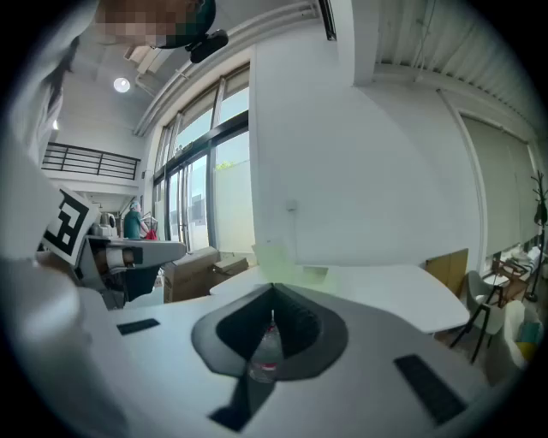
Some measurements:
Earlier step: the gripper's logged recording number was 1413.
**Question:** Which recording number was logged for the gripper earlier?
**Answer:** The logged recording number was 1413.

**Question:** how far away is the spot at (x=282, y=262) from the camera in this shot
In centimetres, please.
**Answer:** roughly 76.5 cm

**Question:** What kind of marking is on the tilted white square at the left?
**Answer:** A blocky black-and-white marker pattern

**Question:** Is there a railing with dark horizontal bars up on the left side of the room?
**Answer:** Yes, a dark railing runs along the upper level on the left.

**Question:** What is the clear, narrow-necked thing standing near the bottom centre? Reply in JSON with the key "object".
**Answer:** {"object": "bottle"}

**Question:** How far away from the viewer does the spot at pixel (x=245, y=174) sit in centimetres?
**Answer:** roughly 167.9 cm

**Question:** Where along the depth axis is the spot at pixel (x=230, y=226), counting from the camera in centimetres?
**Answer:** roughly 177.1 cm

